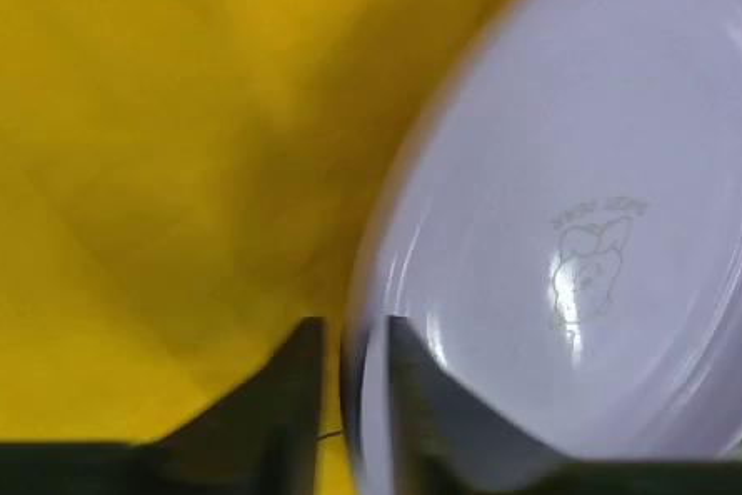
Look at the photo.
For someone facing the lens head-on, which arm, left or right, could reach the cloth at (119, 84) without crossing their body? right
Starting from the centre of the picture, which direction leads away from the purple plate at (604, 237), left or right? left
